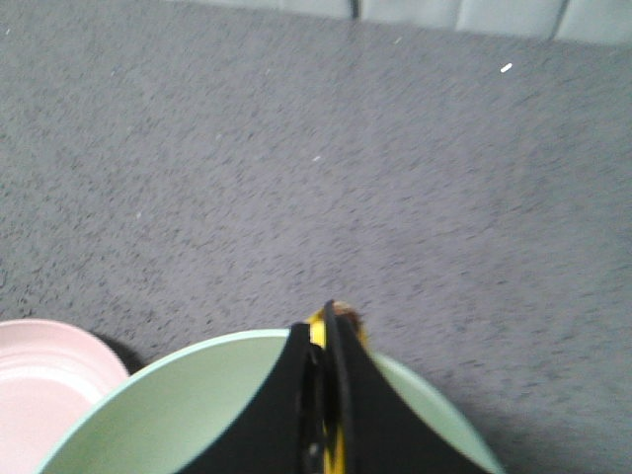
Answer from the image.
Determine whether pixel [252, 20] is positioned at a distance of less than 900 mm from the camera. Yep.
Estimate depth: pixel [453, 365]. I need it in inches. 11.6 in.
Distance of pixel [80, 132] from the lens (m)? 0.458 m.
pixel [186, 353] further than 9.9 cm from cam Yep.
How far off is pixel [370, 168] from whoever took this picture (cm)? 39.7 cm.
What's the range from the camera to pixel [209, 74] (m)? 0.493 m.
